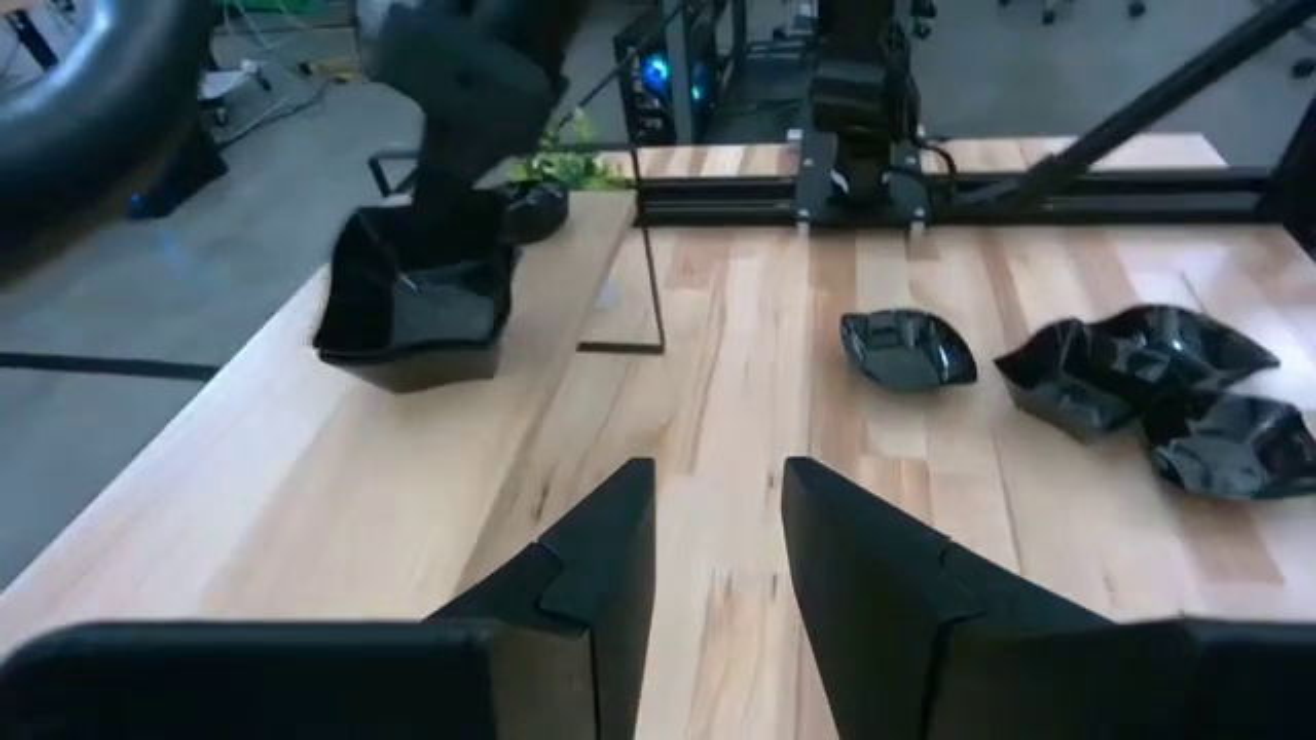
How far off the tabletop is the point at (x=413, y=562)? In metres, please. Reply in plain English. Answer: Measured up from the tabletop, the point at (x=413, y=562) is at 0.147m.
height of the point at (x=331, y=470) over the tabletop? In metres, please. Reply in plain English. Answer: Measured up from the tabletop, the point at (x=331, y=470) is at 0.147m.
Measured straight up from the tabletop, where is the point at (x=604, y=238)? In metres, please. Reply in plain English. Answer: Relative to the tabletop, the height of the point at (x=604, y=238) is 0.148m.
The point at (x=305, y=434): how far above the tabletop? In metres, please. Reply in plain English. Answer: Relative to the tabletop, the height of the point at (x=305, y=434) is 0.147m.
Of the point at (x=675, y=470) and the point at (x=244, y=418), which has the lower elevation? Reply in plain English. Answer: Of the point at (x=675, y=470) and the point at (x=244, y=418), the point at (x=675, y=470) is lower.
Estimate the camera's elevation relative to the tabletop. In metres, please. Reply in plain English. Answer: The camera is 0.367m above the tabletop.
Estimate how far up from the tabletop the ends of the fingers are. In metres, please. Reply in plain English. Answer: The fingertips are 0.278m off the tabletop.
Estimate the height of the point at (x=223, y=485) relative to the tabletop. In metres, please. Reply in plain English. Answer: Measured up from the tabletop, the point at (x=223, y=485) is at 0.148m.
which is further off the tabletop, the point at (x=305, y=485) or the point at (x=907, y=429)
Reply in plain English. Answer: The one that's higher is the point at (x=305, y=485).
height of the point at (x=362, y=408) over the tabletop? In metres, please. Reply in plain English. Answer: Relative to the tabletop, the height of the point at (x=362, y=408) is 0.147m.
